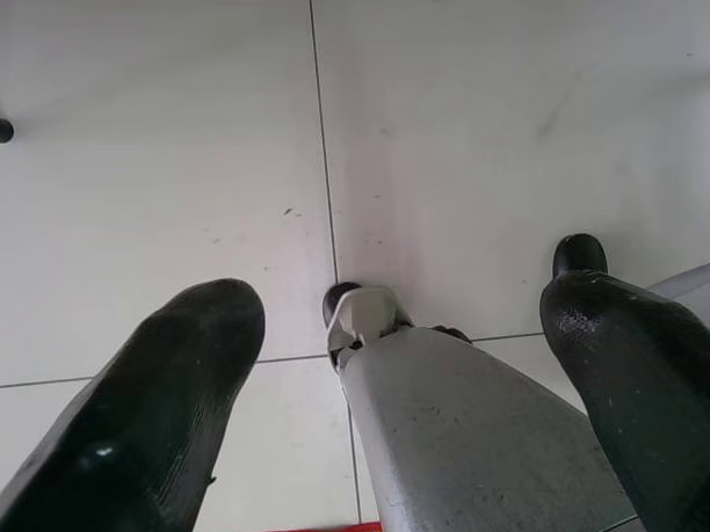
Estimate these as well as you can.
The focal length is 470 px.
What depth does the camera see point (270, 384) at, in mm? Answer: 623
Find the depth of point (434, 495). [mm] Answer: 111
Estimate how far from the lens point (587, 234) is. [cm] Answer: 59.8
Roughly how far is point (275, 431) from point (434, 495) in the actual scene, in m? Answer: 0.550
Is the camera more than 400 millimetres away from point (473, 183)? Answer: Yes.
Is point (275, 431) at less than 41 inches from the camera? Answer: Yes.
